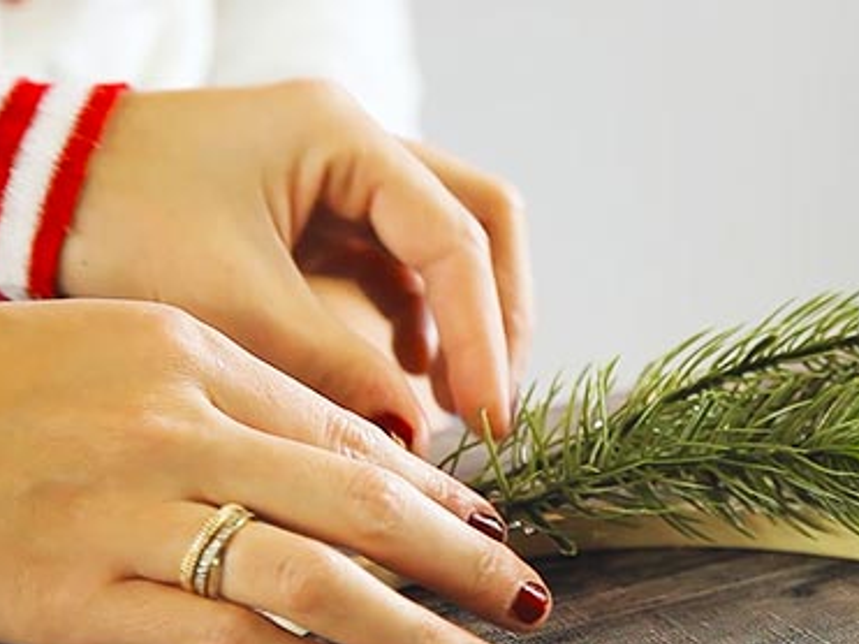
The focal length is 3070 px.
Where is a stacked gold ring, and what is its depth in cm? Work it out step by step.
Pixel: (211, 552)
Edges: (193, 591), (235, 506)
Span in the image = sqrt((235 - 193)^2 + (591 - 506)^2) = 95 px
Actual span ≈ 2.1 cm
Distance from the camera = focal length * actual span / span in the image = 3070 * 2.1 / 95 = 67.9 cm
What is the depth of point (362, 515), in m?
0.69
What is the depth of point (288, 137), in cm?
82.4
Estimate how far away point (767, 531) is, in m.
0.77
